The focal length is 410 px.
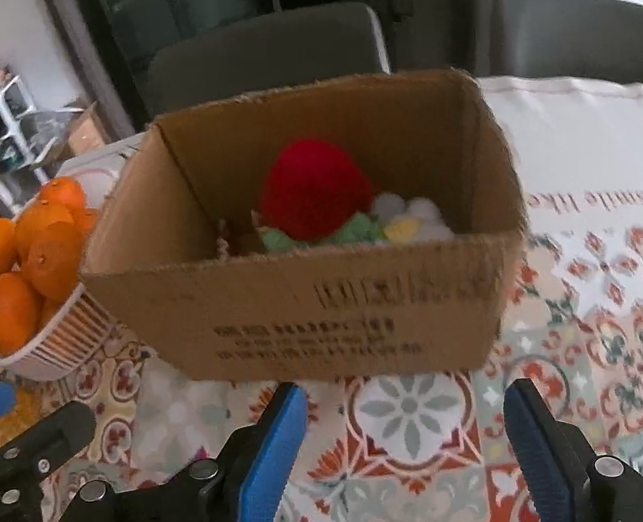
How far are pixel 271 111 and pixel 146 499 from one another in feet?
0.821

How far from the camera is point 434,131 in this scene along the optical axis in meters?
0.270

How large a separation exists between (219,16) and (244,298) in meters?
1.447

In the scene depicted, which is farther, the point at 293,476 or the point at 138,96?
the point at 138,96

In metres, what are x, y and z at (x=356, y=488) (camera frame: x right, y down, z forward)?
(0.017, 0.149, 0.238)

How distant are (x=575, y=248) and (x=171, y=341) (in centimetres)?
33.1

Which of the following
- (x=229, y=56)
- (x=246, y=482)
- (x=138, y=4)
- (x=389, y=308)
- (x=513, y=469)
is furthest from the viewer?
(x=138, y=4)

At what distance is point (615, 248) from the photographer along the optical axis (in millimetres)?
296

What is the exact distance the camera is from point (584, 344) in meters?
0.254

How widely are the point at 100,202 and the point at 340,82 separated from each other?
1.144 feet

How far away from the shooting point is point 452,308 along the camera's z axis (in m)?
0.189

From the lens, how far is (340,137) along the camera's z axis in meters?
0.283

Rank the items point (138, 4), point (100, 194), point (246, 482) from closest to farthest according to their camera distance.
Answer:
point (246, 482), point (100, 194), point (138, 4)

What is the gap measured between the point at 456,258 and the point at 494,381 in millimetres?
149

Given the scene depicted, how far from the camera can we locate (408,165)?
29.8 cm

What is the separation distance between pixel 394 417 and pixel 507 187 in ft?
0.565

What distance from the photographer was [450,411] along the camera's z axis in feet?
0.833

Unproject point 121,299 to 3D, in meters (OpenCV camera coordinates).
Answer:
(-0.113, 0.019, 0.206)

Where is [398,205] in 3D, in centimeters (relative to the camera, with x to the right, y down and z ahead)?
(5.9, -4.4, 31.3)

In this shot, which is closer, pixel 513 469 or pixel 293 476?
pixel 513 469

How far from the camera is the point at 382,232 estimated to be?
272 millimetres

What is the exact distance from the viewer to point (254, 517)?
0.240ft

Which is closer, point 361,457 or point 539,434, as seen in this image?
point 539,434
